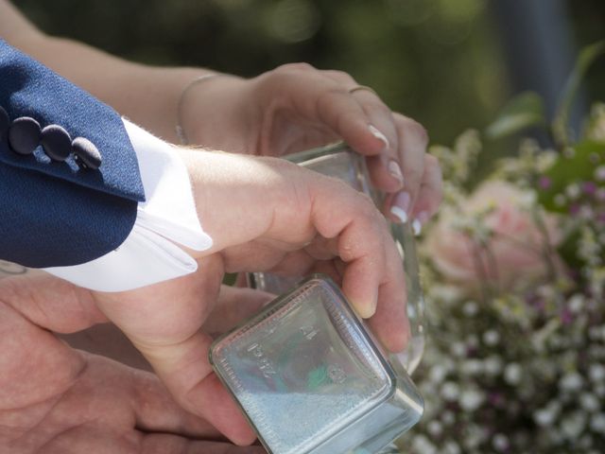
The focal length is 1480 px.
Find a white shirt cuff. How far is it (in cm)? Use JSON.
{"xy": [149, 227], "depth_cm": 57.0}
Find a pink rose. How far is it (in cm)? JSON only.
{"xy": [502, 246], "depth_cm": 91.9}
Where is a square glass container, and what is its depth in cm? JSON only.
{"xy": [401, 235], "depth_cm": 73.9}
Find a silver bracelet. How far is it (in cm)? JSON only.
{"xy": [181, 100], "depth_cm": 84.1}
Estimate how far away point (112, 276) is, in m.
0.578
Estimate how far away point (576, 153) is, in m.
0.899
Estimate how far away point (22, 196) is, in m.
0.549
